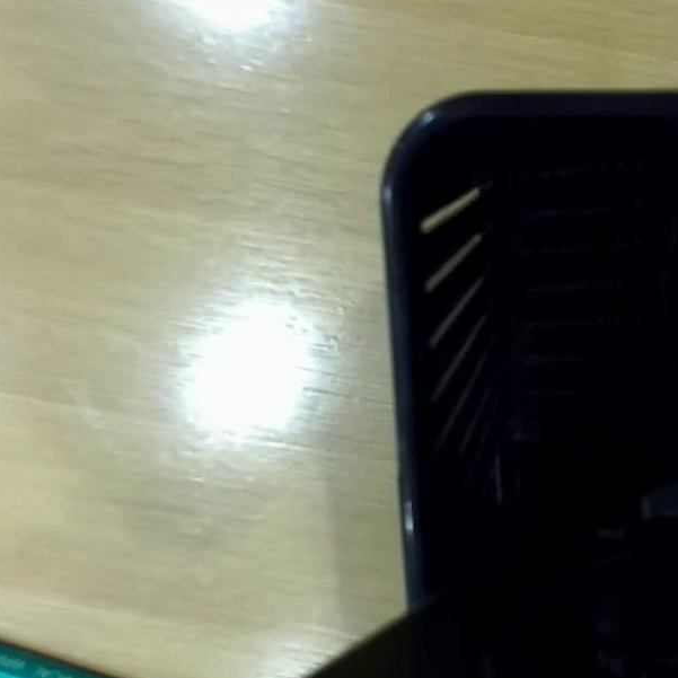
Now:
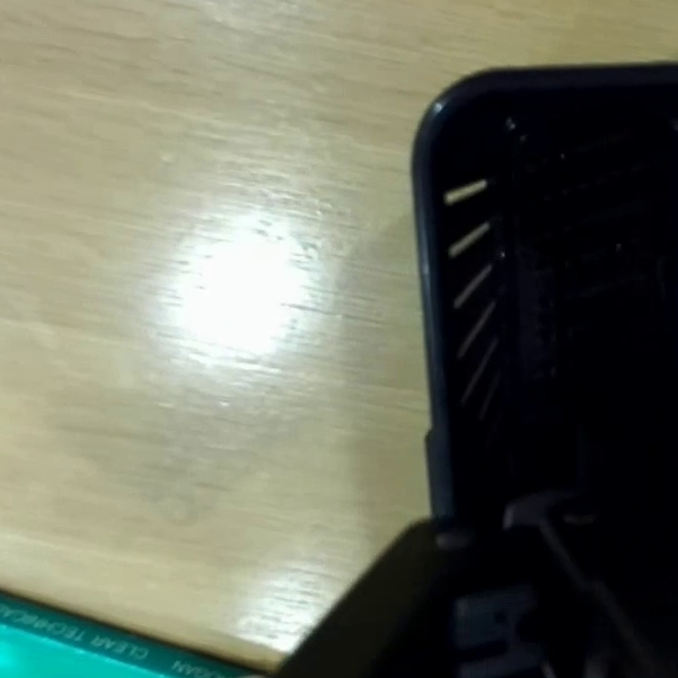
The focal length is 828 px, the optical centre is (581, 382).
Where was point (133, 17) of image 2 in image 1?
[186, 146]
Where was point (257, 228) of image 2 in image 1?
[286, 322]
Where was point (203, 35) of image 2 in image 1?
[245, 161]
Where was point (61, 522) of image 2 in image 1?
[99, 589]
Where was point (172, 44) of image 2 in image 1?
[218, 168]
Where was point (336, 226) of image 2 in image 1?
[355, 320]
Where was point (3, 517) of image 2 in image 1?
[47, 584]
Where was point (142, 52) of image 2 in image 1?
[193, 175]
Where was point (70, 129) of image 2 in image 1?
[127, 239]
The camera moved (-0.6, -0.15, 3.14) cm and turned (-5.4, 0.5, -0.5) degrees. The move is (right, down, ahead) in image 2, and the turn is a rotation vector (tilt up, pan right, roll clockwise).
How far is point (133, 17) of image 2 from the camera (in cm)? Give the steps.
In image 1: (186, 146)
Lens distortion: small
Without the rotation = (186, 146) rotated by (5.4, -0.5, 0.5) degrees = (167, 54)
Disparity in y = 54 - 17 = 37 px
Pixels from centre = 54 - 382 = -328 px
Depth = (focal length * move down - pixels from centre * move ahead) / disparity = (828 * (-0.15) - (-328) * 3.14) / 37 = (-124.2 - (-1029.92)) / 37 = 905.72 / 37 = 24.5 cm
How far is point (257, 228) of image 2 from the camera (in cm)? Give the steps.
In image 1: (286, 322)
Lens distortion: small
Without the rotation = (286, 322) rotated by (5.4, -0.5, 0.5) degrees = (275, 240)
Disparity in x = 275 - 257 = 18 px
Pixels from centre = 275 - 581 = -306 px
Depth = (focal length * move right - pixels from centre * move ahead) / disparity = (828 * (-0.6) - (-306) * 3.14) / 18 = (-496.8 - (-960.84)) / 18 = 464.04 / 18 = 25.8 cm
